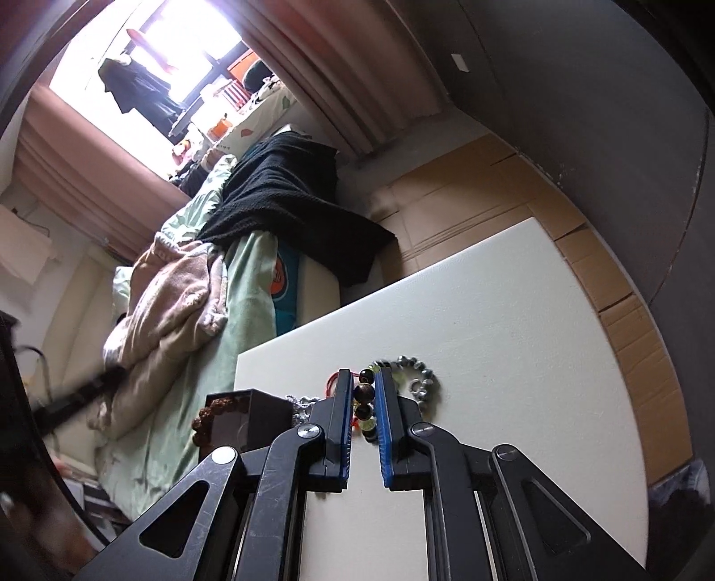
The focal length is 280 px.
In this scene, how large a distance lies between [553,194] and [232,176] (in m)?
1.256

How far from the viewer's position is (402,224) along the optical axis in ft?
3.301

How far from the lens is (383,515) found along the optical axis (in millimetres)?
182

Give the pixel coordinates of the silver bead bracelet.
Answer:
(422,373)

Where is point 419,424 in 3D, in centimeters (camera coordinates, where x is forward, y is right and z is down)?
(8.0, 1.8, 3.7)

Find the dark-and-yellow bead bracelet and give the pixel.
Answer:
[364, 398]

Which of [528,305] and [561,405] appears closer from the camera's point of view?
[561,405]

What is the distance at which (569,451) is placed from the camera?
0.129m

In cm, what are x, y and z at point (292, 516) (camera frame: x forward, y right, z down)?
(4.7, -1.5, 4.7)

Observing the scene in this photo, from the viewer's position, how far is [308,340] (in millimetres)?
327

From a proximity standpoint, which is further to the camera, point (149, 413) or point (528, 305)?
point (149, 413)

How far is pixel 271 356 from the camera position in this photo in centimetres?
35.4

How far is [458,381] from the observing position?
0.679ft

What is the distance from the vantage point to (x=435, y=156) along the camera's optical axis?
109.5 centimetres

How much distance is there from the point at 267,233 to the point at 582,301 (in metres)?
0.652

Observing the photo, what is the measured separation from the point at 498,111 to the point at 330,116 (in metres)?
0.830

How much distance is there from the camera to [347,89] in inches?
41.32

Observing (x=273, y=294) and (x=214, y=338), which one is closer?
(x=214, y=338)

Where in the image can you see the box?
(241, 420)

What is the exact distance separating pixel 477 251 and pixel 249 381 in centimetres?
33.3
